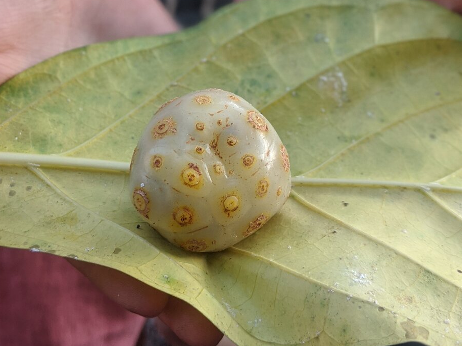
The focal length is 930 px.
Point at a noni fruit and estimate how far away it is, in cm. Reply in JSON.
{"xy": [209, 170], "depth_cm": 28.3}
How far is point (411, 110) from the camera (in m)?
0.331
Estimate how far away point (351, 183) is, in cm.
31.1
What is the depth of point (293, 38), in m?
0.342
